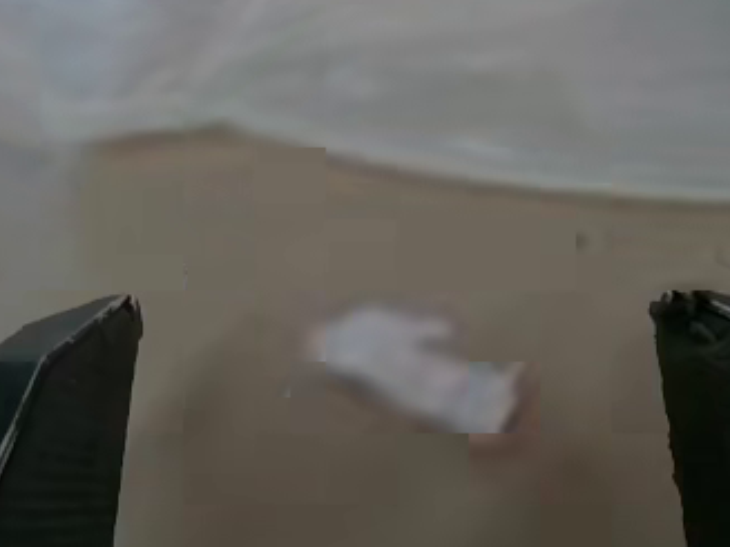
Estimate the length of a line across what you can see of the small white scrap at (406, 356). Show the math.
Physical size ~ 2.7 cm
Opposite edges: (336, 321), (514, 409)
Size in the image = sqrt((514 - 336)**2 + (409 - 321)**2) = 199 px
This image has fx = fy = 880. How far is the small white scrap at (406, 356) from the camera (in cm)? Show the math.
Depth = focal length * physical size / size in the image = 880 * 2.7 / 199 = 11.9 cm
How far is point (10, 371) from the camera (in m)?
0.071
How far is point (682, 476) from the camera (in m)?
0.088
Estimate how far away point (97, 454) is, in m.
0.081
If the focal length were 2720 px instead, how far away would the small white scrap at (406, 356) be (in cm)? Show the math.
Depth = focal length * physical size / size in the image = 2720 * 2.7 / 199 = 36.9 cm
